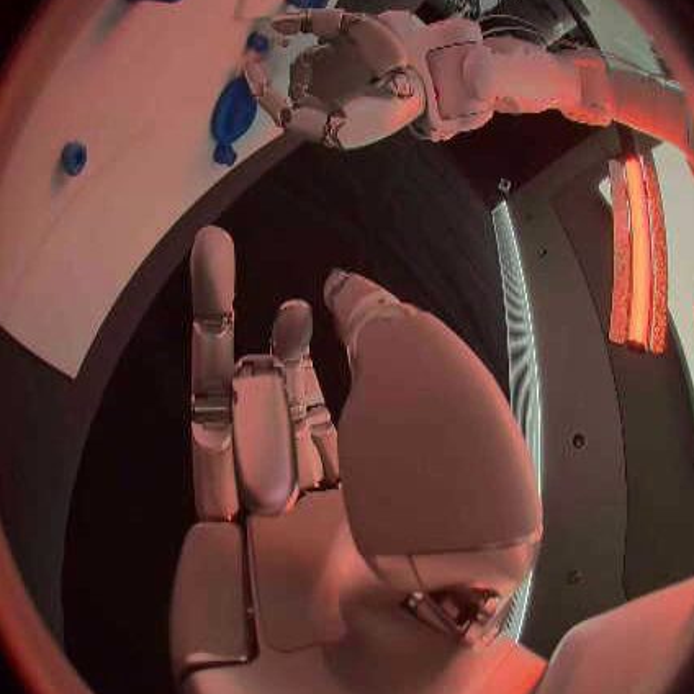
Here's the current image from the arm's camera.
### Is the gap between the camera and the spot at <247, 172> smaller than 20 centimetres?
No

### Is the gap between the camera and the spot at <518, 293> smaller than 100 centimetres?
No

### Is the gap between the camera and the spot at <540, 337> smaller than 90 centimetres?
No

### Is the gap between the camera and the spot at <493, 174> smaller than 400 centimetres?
Yes

